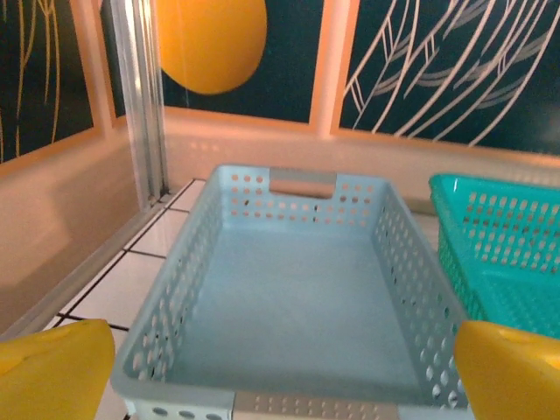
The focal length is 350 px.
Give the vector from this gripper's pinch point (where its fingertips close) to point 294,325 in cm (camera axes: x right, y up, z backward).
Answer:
(1.3, -6.7, -21.5)

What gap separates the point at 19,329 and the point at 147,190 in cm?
27.9

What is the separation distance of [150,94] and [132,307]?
30.8cm

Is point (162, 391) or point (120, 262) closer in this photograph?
point (162, 391)

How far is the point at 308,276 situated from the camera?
1.208 feet

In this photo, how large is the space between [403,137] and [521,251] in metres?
0.197

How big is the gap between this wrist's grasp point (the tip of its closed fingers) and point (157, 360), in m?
0.165

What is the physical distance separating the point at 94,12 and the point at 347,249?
15.81 inches

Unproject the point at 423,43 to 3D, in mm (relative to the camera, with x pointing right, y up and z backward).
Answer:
(174, 203, -413)

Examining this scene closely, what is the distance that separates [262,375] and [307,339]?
5.3 cm

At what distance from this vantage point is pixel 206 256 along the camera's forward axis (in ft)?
1.173

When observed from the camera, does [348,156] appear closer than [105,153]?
No

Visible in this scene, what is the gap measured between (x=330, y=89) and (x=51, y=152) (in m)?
0.339

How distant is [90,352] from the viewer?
8.4 cm

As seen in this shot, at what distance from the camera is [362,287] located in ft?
1.181

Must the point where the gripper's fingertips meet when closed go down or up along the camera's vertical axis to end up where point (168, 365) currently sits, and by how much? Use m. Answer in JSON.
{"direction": "down", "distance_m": 0.075}

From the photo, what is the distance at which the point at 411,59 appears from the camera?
0.424 metres

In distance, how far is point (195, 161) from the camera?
544 millimetres

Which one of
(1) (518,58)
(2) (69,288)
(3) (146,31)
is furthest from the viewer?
(3) (146,31)

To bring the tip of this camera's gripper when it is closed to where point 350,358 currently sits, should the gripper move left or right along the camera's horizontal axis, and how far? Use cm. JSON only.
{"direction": "right", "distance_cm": 5.8}

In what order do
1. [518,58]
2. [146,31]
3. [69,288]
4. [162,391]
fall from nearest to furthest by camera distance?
[162,391] < [69,288] < [518,58] < [146,31]

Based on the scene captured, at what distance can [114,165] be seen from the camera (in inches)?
18.52

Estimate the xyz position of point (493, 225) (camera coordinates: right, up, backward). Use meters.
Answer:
(0.239, -0.015, -0.382)

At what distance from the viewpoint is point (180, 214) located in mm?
464

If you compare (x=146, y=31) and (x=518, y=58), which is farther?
(x=146, y=31)

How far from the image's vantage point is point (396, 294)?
13.22 inches

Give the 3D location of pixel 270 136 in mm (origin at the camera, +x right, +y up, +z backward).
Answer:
(-11, 109, -503)
